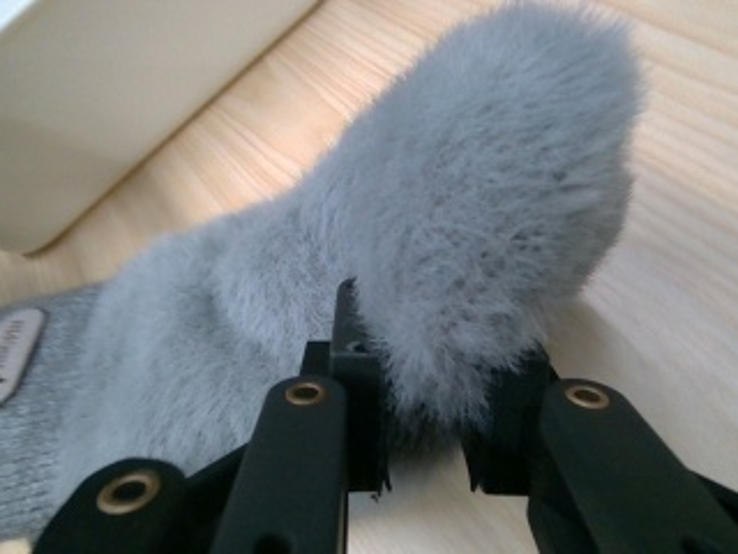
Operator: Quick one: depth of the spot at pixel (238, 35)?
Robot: 0.27 meters.
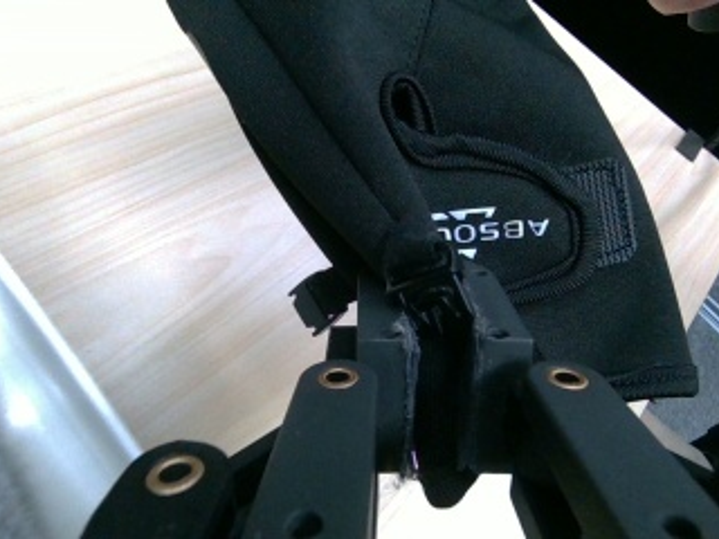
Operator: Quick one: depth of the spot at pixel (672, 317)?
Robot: 0.13 meters.
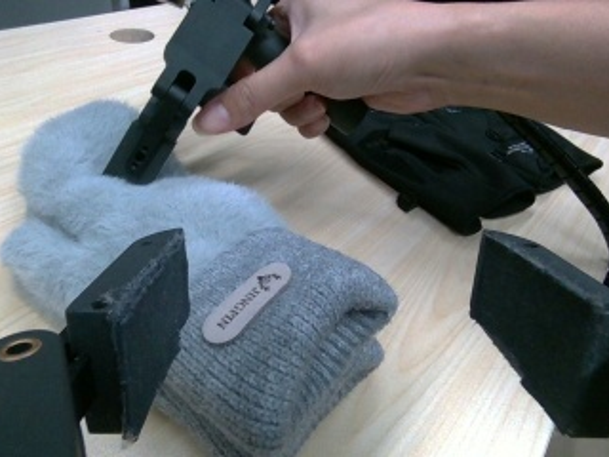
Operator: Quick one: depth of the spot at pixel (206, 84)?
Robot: 0.20 meters.
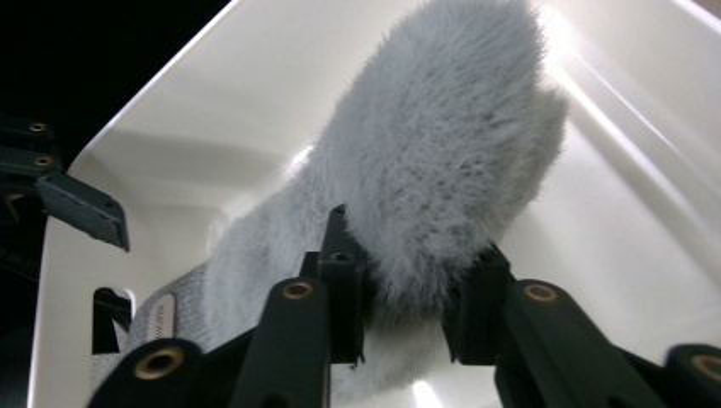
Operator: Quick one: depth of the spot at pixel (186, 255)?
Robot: 0.25 meters.
